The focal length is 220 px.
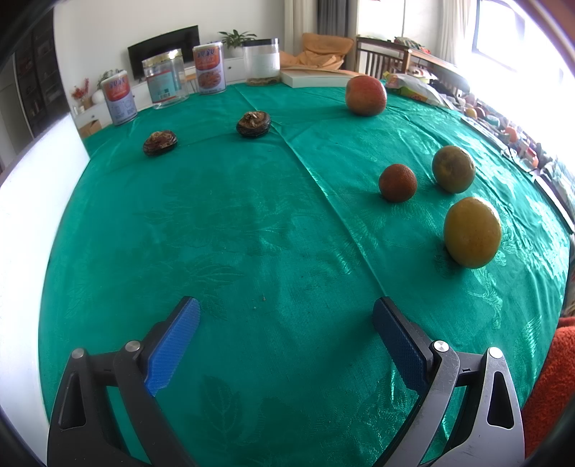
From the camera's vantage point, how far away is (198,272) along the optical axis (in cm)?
12.9

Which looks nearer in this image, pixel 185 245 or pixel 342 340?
pixel 342 340

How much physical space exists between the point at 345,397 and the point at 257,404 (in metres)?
0.042

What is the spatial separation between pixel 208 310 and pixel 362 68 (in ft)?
8.443

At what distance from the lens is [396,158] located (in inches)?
8.31

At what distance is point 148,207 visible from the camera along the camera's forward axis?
0.547ft

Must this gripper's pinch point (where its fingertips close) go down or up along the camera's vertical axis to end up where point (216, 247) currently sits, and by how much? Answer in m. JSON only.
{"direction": "up", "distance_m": 0.028}

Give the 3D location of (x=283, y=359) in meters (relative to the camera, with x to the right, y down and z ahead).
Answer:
(-0.001, 0.060, 0.098)

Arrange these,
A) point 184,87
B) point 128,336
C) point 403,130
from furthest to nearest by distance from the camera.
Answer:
point 184,87 → point 403,130 → point 128,336

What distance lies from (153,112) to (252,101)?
228 mm

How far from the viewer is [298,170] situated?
191 mm

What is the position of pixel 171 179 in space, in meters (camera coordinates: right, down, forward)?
(-0.110, -0.056, 0.190)

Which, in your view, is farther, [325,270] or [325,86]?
[325,86]

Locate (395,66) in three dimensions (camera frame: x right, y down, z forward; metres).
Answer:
(0.994, -1.540, 1.363)

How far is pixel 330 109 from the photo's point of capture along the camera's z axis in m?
0.300

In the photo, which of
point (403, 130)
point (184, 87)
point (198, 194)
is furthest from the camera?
point (184, 87)

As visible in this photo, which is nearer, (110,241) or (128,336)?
(128,336)

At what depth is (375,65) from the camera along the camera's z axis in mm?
1553

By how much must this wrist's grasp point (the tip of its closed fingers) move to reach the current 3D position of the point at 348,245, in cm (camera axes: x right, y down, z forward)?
(4.1, -2.9, 0.9)

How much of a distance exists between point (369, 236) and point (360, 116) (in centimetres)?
23.5

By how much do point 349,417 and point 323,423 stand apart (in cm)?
1.3

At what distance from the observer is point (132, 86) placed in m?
1.707

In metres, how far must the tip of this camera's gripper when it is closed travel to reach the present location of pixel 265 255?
0.027

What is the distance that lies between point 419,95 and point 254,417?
25.17 inches

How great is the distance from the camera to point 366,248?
138 millimetres

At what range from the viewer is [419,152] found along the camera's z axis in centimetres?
22.5

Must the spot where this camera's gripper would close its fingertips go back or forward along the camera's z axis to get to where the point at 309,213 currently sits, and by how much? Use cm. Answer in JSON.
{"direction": "forward", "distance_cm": 2.7}
